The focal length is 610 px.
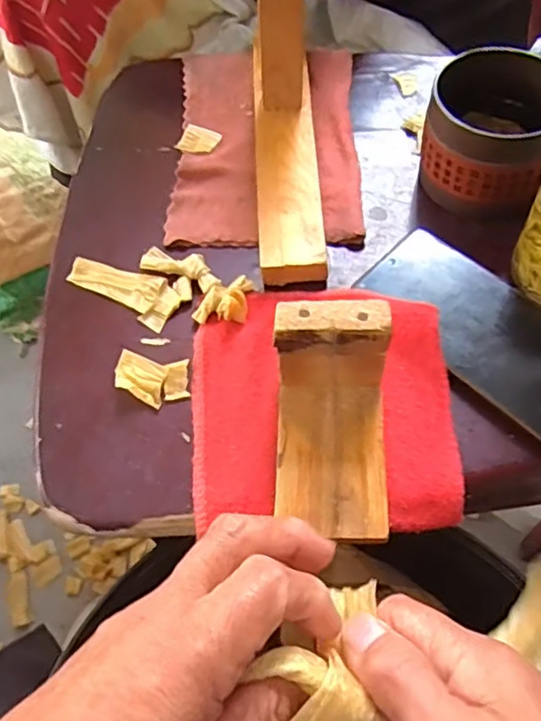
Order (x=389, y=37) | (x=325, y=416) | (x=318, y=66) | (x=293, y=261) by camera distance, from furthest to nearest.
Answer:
(x=389, y=37)
(x=318, y=66)
(x=293, y=261)
(x=325, y=416)

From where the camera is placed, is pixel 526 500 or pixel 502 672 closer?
pixel 502 672

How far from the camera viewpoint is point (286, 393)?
361 mm

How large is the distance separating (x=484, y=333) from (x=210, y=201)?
225 millimetres

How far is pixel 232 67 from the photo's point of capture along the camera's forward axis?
550 millimetres

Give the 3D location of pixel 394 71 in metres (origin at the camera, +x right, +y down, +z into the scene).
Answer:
(0.110, -0.259, 0.534)

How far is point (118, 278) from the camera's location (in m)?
0.435

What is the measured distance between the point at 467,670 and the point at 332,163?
0.366m

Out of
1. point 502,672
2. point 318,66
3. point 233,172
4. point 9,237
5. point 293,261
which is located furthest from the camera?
point 9,237

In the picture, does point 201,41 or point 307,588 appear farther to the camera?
point 201,41

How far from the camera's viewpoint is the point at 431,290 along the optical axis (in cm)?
40.4

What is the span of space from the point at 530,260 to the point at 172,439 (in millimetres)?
252

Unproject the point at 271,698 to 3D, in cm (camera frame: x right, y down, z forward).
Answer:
(0.1, 12.0, 22.4)

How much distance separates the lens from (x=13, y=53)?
644mm

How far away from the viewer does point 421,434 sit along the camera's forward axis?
359mm

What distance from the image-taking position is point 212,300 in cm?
40.7

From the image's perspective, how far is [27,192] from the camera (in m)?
0.856

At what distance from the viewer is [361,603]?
0.256m

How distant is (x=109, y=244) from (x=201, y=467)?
0.190 metres

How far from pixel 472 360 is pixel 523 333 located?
0.074m

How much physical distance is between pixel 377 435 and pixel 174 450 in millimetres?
121

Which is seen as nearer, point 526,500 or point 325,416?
point 325,416

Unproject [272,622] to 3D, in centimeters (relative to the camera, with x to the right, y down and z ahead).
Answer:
(0.1, 9.0, 21.5)
